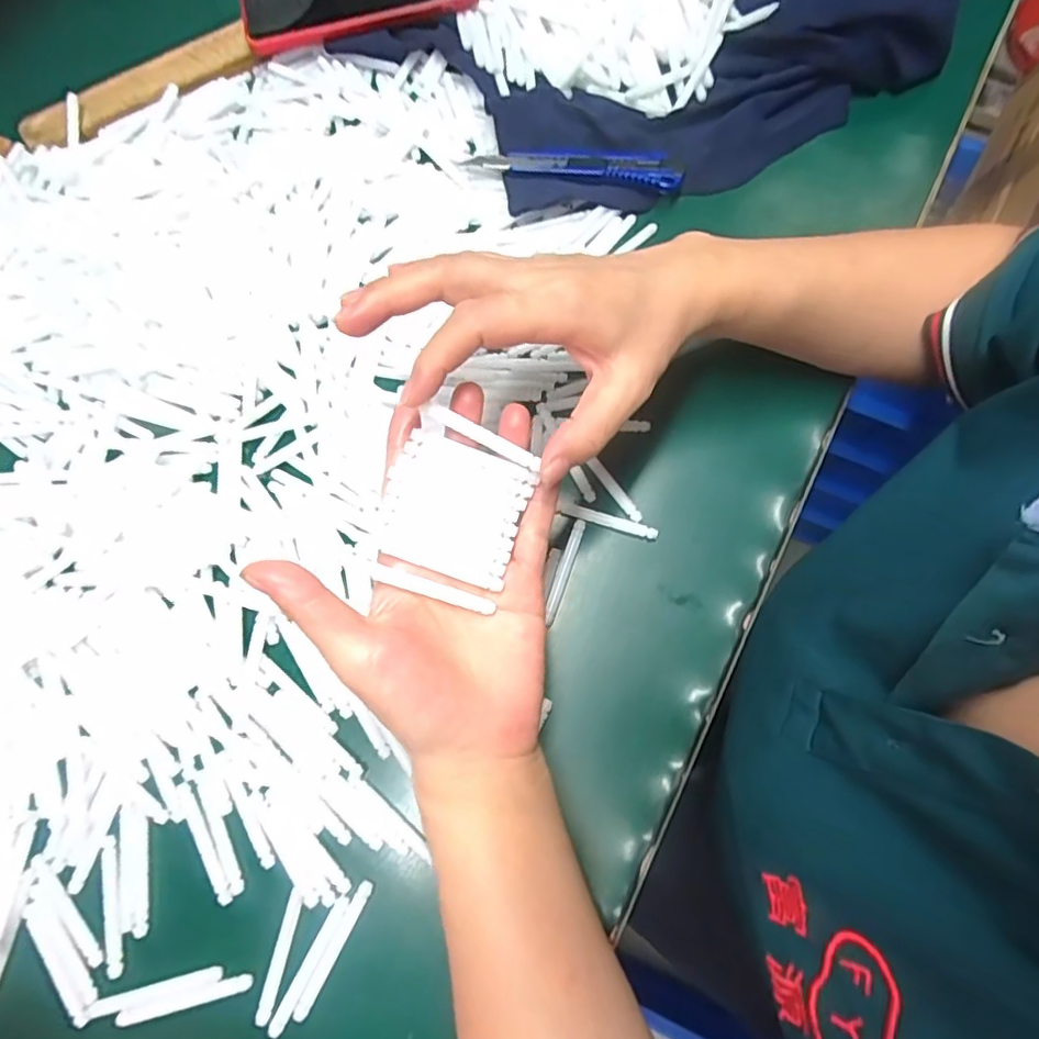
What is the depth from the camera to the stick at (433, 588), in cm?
26.0
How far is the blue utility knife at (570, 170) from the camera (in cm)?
40.4
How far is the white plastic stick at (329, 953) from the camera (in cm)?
27.9
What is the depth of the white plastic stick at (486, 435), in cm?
26.5
